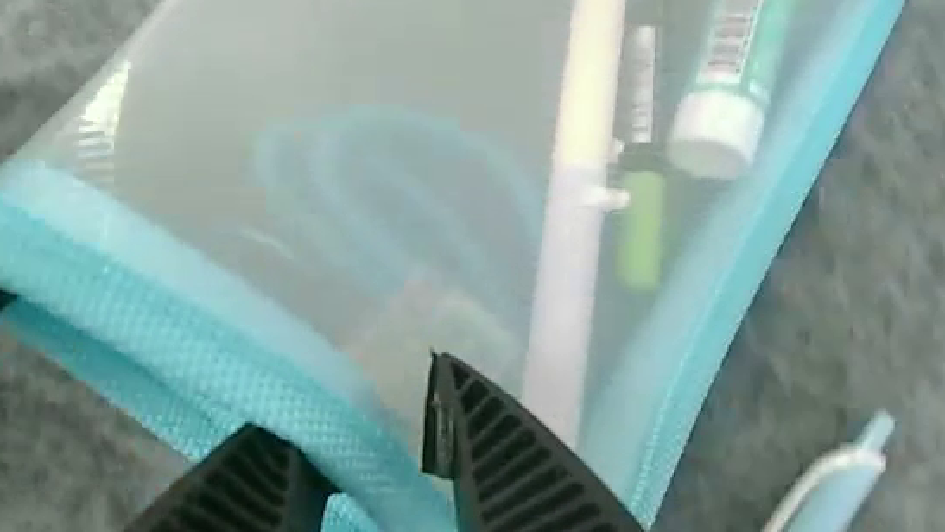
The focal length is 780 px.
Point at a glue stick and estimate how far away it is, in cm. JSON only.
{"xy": [750, 12], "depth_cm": 20.7}
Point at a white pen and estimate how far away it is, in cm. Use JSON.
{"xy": [581, 199], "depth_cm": 18.6}
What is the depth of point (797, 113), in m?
0.204
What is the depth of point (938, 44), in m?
0.213
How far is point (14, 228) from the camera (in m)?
0.118
